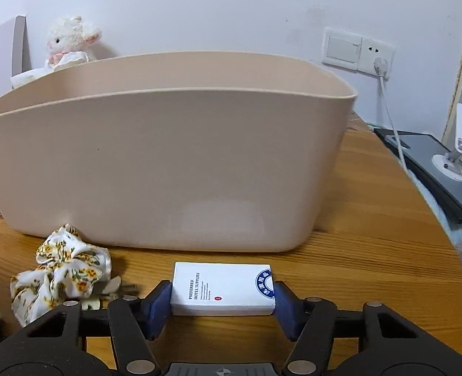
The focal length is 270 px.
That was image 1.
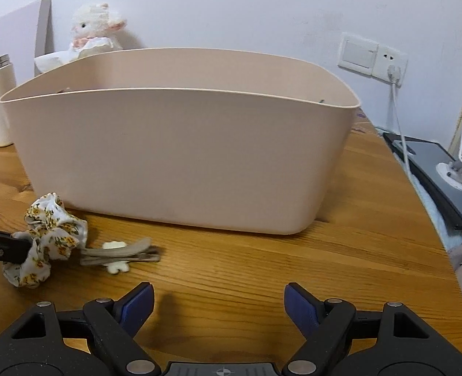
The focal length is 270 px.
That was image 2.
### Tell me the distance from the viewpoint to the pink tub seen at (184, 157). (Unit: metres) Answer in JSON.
{"value_m": 0.169}

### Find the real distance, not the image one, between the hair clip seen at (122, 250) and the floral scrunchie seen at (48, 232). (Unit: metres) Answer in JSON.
{"value_m": 0.059}

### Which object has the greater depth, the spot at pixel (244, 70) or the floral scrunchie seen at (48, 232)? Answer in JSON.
{"value": "spot at pixel (244, 70)"}

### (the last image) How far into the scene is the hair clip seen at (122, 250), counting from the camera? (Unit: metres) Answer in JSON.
{"value_m": 0.185}

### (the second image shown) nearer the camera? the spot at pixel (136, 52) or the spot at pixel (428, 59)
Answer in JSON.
{"value": "spot at pixel (136, 52)"}

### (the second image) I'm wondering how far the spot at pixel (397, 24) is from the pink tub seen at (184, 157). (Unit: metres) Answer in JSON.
{"value_m": 0.645}

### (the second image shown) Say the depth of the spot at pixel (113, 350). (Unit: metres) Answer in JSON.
{"value_m": 0.057}

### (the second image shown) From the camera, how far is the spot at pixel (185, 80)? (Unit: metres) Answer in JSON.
{"value_m": 0.330}

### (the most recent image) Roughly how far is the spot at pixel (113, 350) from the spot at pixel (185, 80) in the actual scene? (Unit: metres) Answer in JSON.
{"value_m": 0.329}

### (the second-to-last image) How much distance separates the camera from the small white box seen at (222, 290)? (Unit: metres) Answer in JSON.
{"value_m": 0.135}

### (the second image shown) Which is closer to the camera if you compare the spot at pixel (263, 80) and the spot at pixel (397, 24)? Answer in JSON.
{"value": "spot at pixel (263, 80)"}

